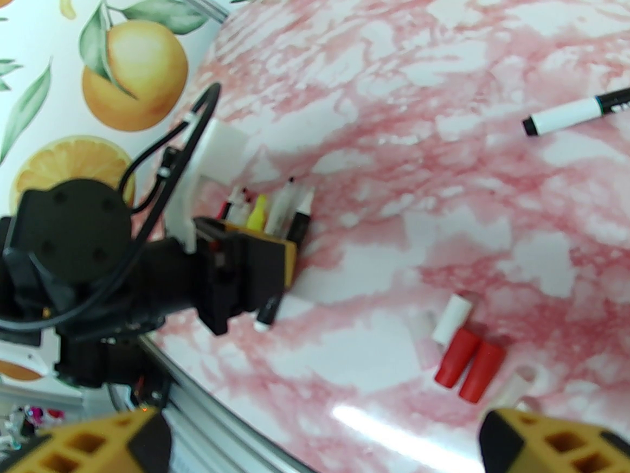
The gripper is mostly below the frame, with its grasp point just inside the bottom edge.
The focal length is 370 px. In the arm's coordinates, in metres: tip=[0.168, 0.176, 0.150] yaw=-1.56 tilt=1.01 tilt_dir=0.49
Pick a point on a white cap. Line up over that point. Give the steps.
White cap: pixel (458, 307)
Where the gripper would land: (473, 406)
Offset right in the picture ≈ 0.000 m
Offset up in the picture ≈ 0.064 m
Picture right, in the arm's axes = (cos(yaw), sin(yaw)) = (cos(-1.56), sin(-1.56)) = (0.011, -1.000)
Picture up, in the arm's axes = (-sin(yaw), cos(yaw)) = (1.000, 0.011)
Move = offset right × picture right + offset up × picture up = 0.000 × (0.011, -1.000) + 0.064 × (1.000, 0.011) = (0.064, 0.001) m
Goal = tip + move = (0.168, 0.176) + (0.064, 0.001) = (0.232, 0.177) m
Length of the move = √(0.064² + 0.001²) = 0.064 m
Lined up already (within 0.02 m)? 0.064 ≥ 0.02, so no
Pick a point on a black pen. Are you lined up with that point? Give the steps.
Black pen: pixel (297, 232)
Where the gripper would land: (473, 406)
Offset right in the picture ≈ -0.134 m
Offset up in the picture ≈ 0.154 m
Picture right, in the arm's axes = (cos(yaw), sin(yaw)) = (cos(-1.56), sin(-1.56)) = (0.011, -1.000)
Picture up, in the arm's axes = (-sin(yaw), cos(yaw)) = (1.000, 0.011)
Move = offset right × picture right + offset up × picture up = -0.134 × (0.011, -1.000) + 0.154 × (1.000, 0.011) = (0.153, 0.136) m
Goal = tip + move = (0.168, 0.176) + (0.153, 0.136) = (0.321, 0.312) m
Length of the move = √(0.153² + 0.136²) = 0.205 m
Lined up (within 0.02 m)? 0.205 ≥ 0.02, so no
